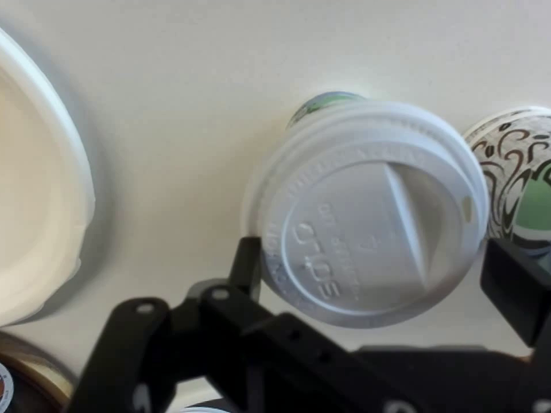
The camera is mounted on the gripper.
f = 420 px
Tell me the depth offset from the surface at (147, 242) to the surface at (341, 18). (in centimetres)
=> -6.1 centimeters.
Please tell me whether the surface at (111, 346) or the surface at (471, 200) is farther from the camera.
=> The surface at (471, 200).
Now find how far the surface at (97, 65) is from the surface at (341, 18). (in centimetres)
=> 13.7 centimeters.
